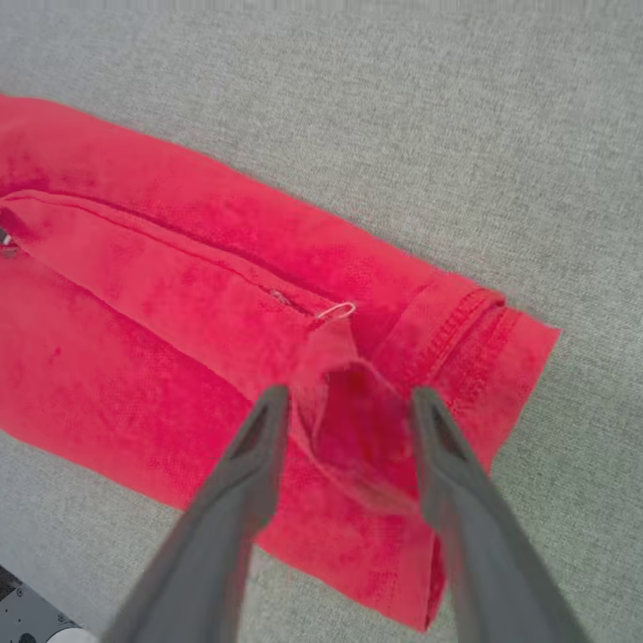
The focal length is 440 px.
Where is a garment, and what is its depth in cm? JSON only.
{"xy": [162, 288], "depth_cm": 17.2}
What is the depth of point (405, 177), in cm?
16.8
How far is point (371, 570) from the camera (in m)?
0.153
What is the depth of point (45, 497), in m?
0.195
